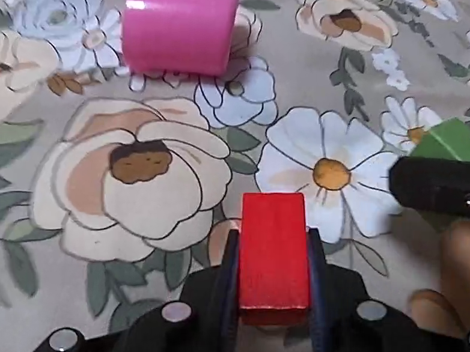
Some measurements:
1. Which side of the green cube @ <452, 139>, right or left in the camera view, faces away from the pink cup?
right
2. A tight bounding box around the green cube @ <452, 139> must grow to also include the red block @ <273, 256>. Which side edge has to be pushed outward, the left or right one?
left
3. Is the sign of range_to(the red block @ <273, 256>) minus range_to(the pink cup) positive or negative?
negative
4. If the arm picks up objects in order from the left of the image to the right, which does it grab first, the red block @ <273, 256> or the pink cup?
the pink cup
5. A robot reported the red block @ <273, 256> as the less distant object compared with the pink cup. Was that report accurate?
yes
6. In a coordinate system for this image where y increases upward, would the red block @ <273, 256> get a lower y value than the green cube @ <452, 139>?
yes
